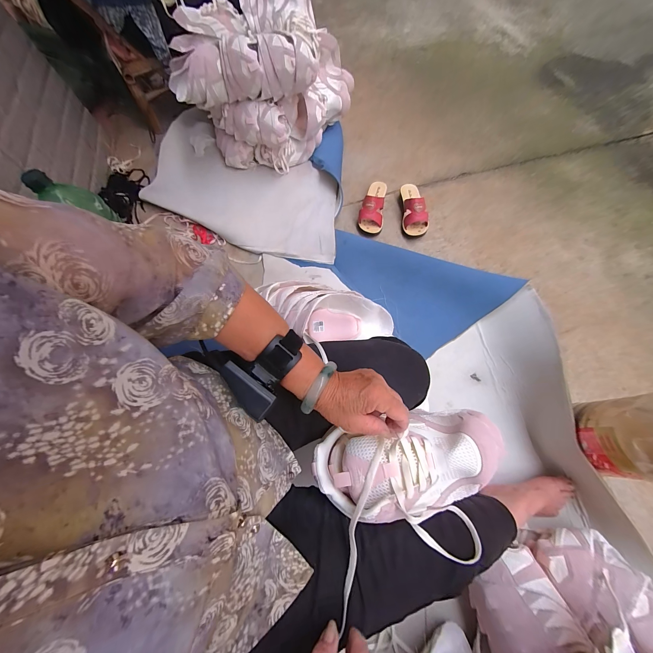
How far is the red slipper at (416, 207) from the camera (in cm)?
93.2
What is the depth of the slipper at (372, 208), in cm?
94.7
